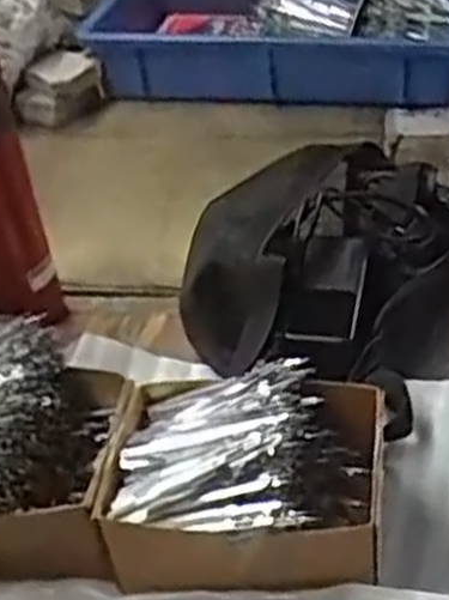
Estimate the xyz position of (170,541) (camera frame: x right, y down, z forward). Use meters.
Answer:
(-0.030, 0.134, 0.498)

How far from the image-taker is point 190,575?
1.690 ft

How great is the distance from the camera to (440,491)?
0.579 meters

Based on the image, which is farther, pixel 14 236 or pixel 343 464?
pixel 14 236

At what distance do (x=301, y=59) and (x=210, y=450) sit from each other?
1.936ft

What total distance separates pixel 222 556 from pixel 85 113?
69.3 cm

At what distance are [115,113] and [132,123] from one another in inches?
1.35

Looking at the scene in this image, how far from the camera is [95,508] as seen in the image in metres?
0.511

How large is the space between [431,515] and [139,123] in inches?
24.30

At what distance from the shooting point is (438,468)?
1.958 feet

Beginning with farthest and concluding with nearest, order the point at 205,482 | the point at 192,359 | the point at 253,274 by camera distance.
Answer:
the point at 192,359 → the point at 253,274 → the point at 205,482

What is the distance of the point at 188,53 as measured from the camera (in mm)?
1025

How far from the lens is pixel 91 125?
3.449 ft

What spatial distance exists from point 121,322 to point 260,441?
0.293 metres

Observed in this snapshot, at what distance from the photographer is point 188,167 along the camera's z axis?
0.949m

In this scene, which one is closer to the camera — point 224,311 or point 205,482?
point 205,482

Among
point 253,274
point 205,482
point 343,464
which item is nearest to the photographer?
point 205,482

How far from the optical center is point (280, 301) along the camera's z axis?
0.652 m

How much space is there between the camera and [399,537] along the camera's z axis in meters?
0.550

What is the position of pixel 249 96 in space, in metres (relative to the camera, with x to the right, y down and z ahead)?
(0.030, -0.219, 1.040)

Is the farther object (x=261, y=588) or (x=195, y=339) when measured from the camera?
(x=195, y=339)

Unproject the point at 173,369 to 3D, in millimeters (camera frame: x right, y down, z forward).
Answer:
(-39, 54, 702)

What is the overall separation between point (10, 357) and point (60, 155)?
45.1 cm
